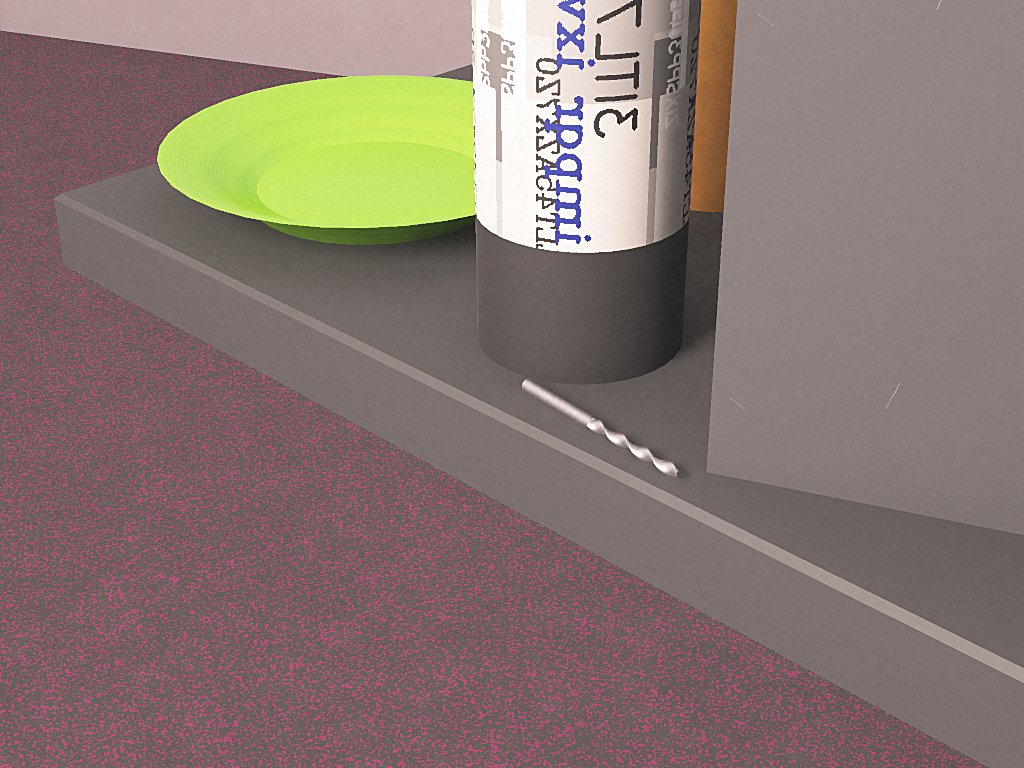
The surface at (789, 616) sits 37.6 centimeters from the camera.
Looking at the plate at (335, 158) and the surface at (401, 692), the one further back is the surface at (401, 692).
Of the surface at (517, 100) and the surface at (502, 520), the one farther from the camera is the surface at (502, 520).
